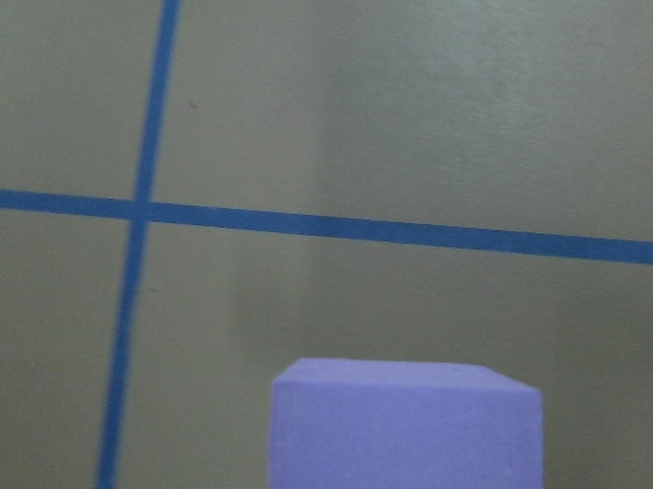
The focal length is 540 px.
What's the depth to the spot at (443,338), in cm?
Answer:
24.8 cm
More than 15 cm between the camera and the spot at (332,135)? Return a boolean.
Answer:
true
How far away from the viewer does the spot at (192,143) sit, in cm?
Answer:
28.8 cm
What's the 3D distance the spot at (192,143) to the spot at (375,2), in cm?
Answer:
12.2 cm
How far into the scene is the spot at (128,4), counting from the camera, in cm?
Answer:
31.0 cm
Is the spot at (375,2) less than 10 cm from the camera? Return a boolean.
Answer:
false
